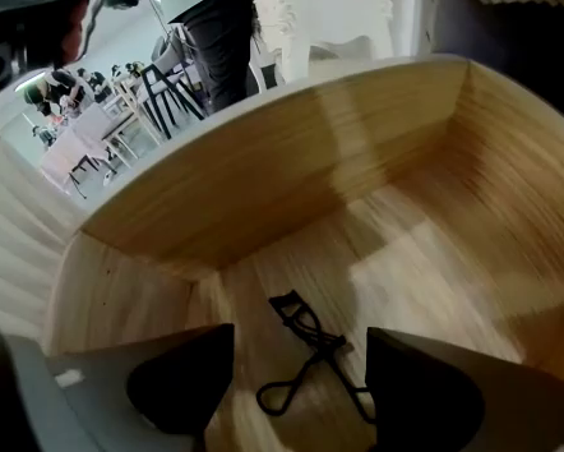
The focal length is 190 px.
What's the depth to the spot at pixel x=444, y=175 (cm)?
14.1 cm
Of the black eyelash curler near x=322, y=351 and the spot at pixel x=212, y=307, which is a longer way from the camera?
The spot at pixel x=212, y=307
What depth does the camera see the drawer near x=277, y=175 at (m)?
0.110 m
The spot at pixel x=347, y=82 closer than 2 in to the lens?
No
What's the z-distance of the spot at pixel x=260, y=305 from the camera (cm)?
13.8 cm
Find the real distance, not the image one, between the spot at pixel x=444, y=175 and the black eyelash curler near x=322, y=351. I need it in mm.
183 mm
